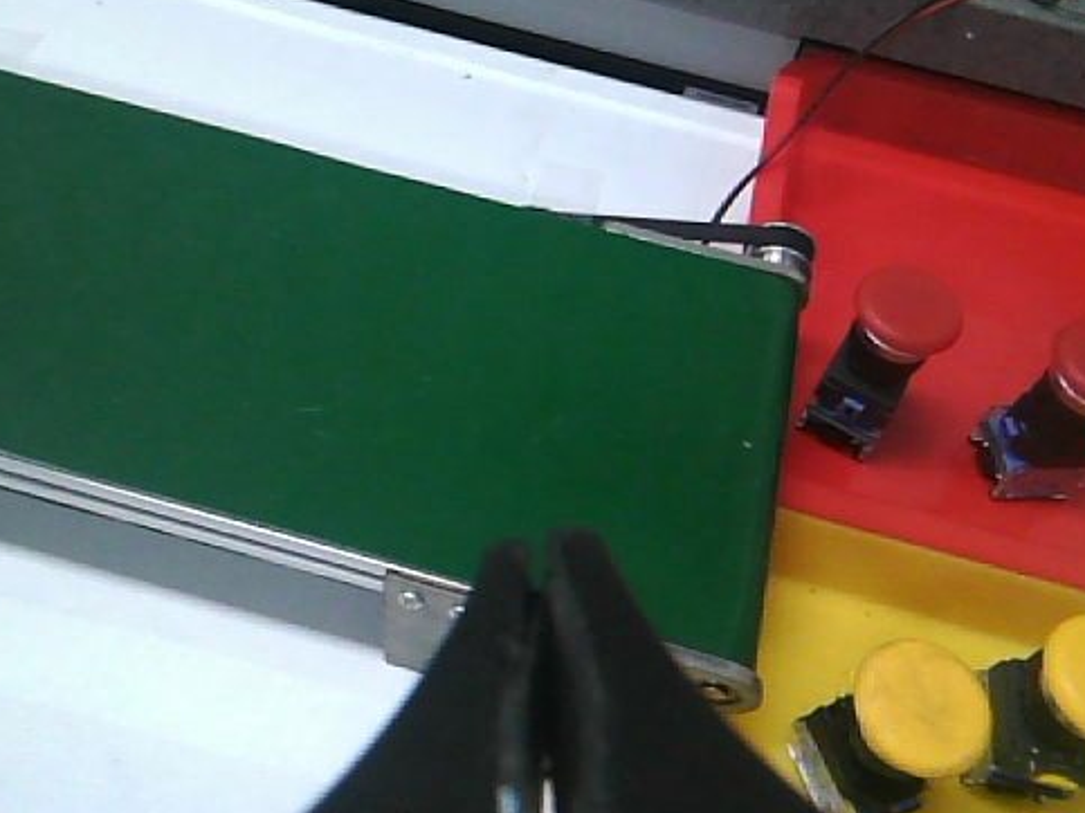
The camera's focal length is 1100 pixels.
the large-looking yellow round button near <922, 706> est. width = 3.6 cm
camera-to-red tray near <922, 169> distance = 54.2 cm
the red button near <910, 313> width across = 3.6 cm
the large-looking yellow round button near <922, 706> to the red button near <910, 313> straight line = 13.8 cm
